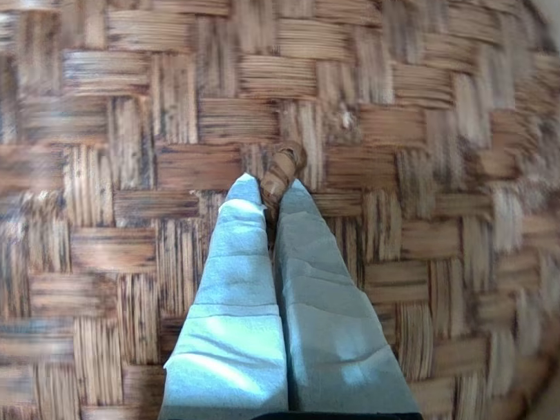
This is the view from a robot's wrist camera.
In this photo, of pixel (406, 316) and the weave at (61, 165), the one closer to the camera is the weave at (61, 165).
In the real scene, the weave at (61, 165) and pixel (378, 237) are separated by 10.6 centimeters, point to point.
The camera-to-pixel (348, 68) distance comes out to 15.6 centimeters.
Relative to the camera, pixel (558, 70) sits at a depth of 17.5 centimeters.
